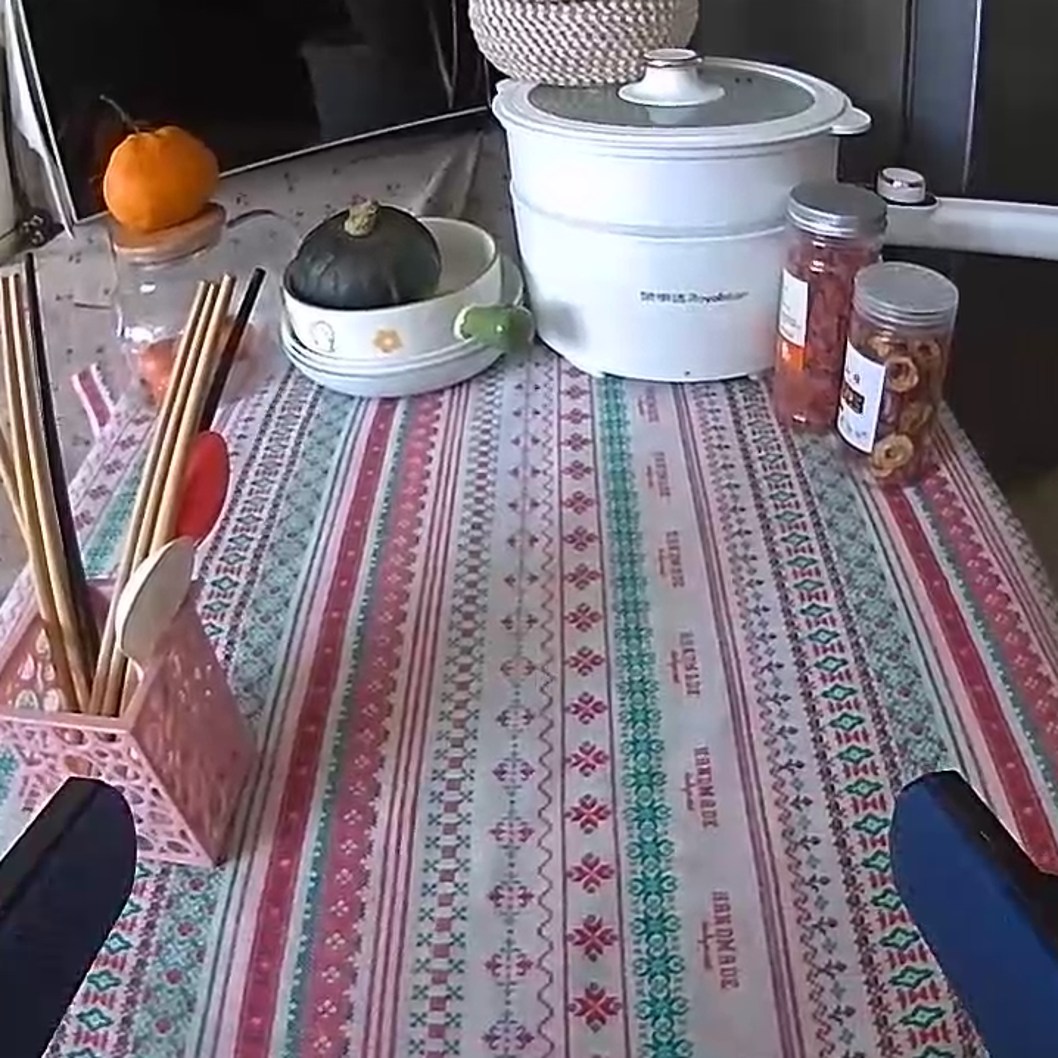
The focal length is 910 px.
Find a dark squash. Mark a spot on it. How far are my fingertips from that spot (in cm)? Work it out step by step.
Where the fingertips would meet: at (525, 774), depth ≈ 12.9 cm
Dark squash: at (367, 255), depth ≈ 56.1 cm
Ahead = object depth − fingertip depth = 56.1 − 12.9 = 43.2 cm
Right of the fingertips ≈ -9.8 cm
Down from the fingertips ≈ -20.9 cm
Total distance = √(ahead² + right² + down²) = √(43.2² + (-9.8)² + (-20.9)²) = 49.0 cm
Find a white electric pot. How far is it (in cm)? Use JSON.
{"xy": [654, 189], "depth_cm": 48.3}
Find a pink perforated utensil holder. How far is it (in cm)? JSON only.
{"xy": [180, 753], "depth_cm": 32.1}
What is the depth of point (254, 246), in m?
0.62
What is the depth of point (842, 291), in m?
0.47
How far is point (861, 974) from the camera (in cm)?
28.2
